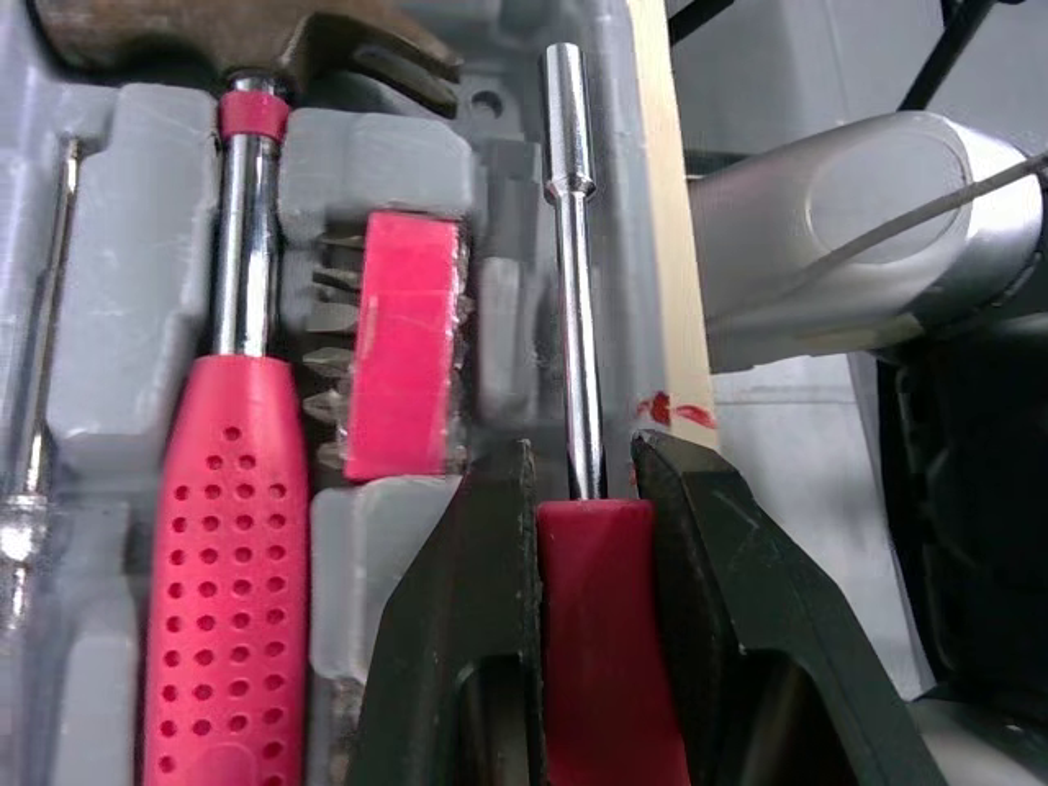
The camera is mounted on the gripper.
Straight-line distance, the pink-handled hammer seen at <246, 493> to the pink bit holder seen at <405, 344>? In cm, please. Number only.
3
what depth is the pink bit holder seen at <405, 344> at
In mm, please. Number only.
107
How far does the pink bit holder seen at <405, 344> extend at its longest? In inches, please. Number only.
2
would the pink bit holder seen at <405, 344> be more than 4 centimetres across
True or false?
false
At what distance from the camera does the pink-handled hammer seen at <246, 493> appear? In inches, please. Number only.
4
